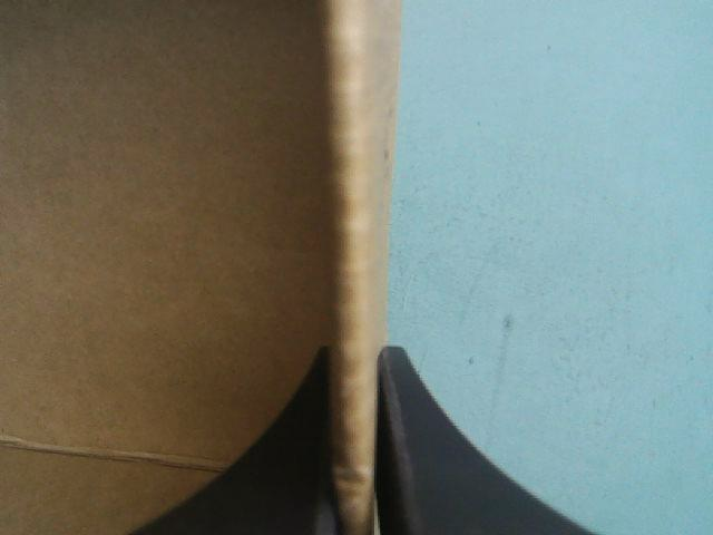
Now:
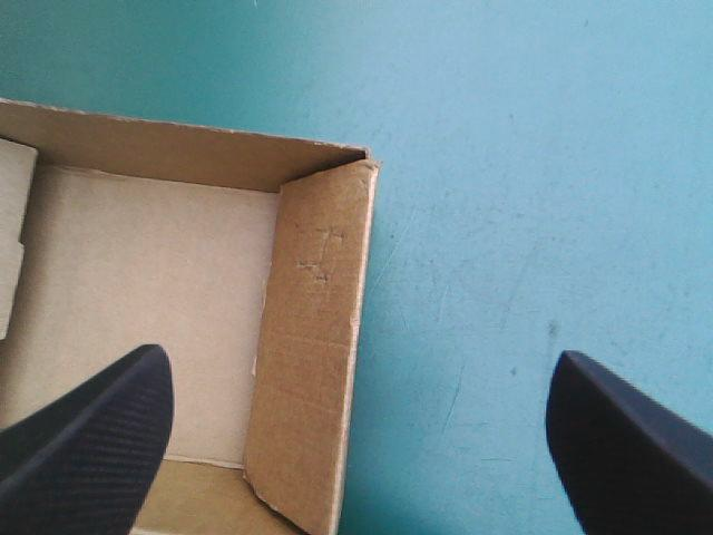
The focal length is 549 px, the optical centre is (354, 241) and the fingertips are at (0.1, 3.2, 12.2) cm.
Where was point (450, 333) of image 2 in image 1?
[414, 321]
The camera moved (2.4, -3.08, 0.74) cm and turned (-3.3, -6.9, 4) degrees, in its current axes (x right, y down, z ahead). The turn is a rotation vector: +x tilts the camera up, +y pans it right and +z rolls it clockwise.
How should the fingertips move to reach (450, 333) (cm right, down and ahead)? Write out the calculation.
In image 1: (414, 321)
Lens distortion: small
With the camera's turn undone = (414, 321) rotated by (3.3, 6.9, -4) degrees = (486, 284)
Shift in y = 284 - 333 = -49 px
Pixels from centre = 284 - 241 = 43 px
Depth = (focal length × move down - pixels from centre × move ahead) / shift = (549 × (-3.08) - 43 × 0.74) / (-49) = (-1690.92 - 31.82) / (-49) = -1722.74 / (-49) = 35.2 cm
Right of the camera = (x - centre x) × depth / focal length = (450 - 354) × 35.2 / 549 = 6.2 cm
Down from the camera = (y - centre y) × depth / focal length = (333 - 241) × 35.2 / 549 = 5.9 cm
From the fingertips = (right, down, depth) - fingertips = (6.2, 5.9, 35.2) - (0.1, 3.2, 12.2) = (6.1, 2.7, 23.0) cm
Would closing now pinch that exact spot? no
